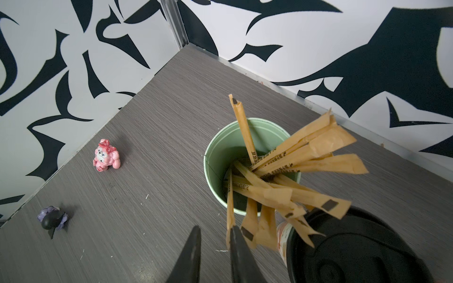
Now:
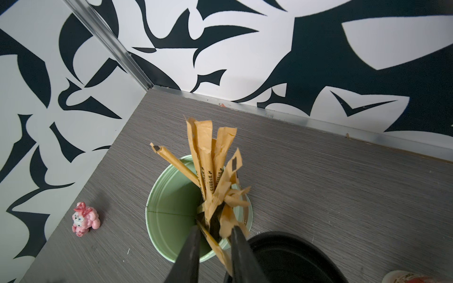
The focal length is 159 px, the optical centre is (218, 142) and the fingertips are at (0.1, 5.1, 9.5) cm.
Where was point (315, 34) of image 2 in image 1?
[404, 31]
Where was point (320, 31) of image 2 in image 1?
[413, 29]
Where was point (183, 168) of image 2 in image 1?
[247, 129]
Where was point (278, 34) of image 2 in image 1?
[364, 21]
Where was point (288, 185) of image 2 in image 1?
[316, 176]
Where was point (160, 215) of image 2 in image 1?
[209, 168]
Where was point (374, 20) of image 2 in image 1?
out of view
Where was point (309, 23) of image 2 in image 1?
[404, 16]
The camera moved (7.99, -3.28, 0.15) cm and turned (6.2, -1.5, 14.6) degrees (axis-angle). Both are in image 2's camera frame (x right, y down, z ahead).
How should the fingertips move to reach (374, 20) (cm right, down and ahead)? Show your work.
Same point in image 1: out of view, so can't triangulate
Depth by eye ≈ 17.8 cm
Right of the camera ≈ 17.6 cm
Down from the camera ≈ -12.8 cm
Offset = (right, down, depth) - fingertips = (17.6, -12.8, 17.8) - (0.1, 5.1, 9.5) = (17.5, -17.9, 8.3) cm
Between the fingers? no
